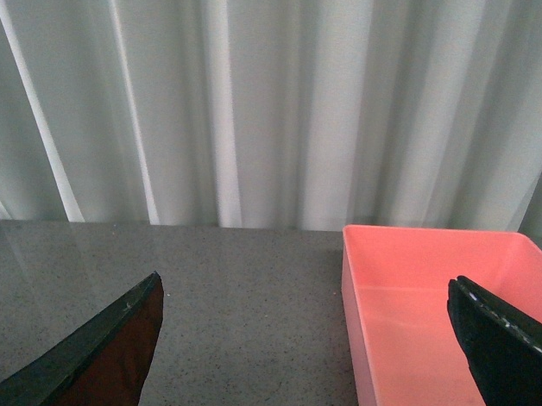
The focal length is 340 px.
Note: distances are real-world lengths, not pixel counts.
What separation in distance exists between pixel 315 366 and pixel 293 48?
452mm

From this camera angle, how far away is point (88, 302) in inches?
18.97

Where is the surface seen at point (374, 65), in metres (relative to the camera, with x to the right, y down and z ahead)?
(0.159, -0.211, 0.524)

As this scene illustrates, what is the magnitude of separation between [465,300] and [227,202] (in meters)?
0.564

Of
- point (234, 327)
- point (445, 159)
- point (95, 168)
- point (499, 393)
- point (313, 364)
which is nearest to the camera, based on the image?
point (499, 393)

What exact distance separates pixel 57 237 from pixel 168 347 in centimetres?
35.2

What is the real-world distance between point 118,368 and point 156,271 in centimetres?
49.5

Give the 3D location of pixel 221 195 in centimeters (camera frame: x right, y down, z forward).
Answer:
(-9.2, -1.4, 63.6)

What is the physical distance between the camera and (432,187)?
23.13 inches

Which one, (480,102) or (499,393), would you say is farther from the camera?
(480,102)

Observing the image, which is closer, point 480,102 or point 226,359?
point 226,359

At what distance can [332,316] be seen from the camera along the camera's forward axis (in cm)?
45.8

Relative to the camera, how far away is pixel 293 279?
525 mm

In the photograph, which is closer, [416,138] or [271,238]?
[416,138]

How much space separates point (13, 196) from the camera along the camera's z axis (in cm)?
64.6

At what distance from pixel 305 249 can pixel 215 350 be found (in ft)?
0.797

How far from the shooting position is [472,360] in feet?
0.290

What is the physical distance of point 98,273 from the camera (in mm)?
535

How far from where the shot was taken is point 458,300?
9.5cm

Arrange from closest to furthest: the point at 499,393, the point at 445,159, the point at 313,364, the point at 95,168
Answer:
1. the point at 499,393
2. the point at 313,364
3. the point at 445,159
4. the point at 95,168

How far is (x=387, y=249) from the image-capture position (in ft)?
1.591

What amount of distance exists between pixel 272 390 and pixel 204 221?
40.3cm

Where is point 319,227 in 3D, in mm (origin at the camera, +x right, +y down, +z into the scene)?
(95, 47, 670)
